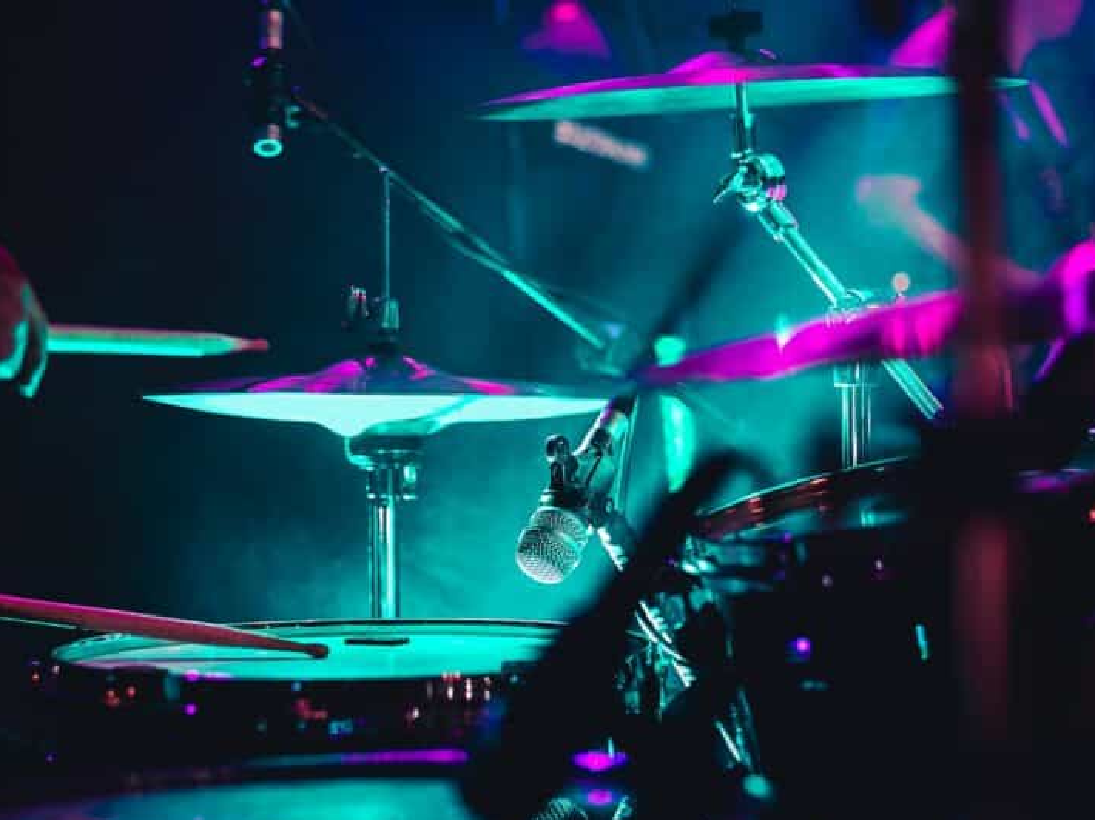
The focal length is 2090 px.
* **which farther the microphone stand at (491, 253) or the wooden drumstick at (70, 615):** microphone stand
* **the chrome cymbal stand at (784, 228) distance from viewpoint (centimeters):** 168
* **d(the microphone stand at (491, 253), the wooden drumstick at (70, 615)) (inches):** 23
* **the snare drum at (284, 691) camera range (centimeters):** 136
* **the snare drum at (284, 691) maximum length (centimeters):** 32
